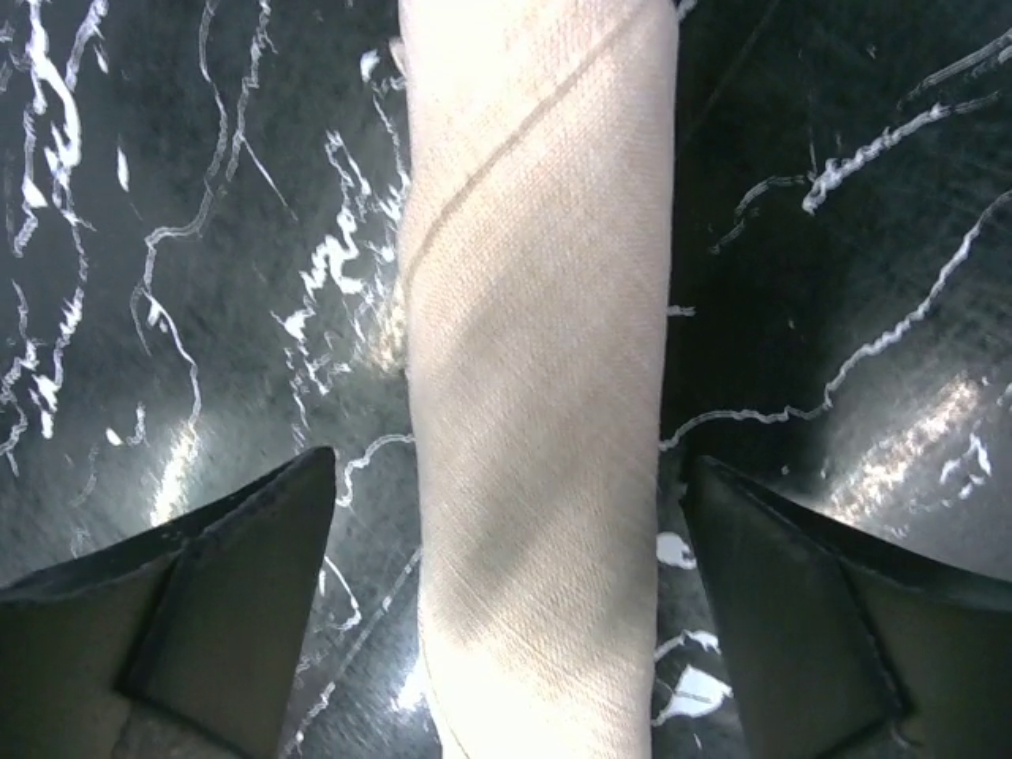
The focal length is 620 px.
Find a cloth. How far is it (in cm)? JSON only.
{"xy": [535, 230], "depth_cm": 10.4}
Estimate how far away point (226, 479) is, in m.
0.206
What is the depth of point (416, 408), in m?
0.129
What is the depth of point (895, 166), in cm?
11.7
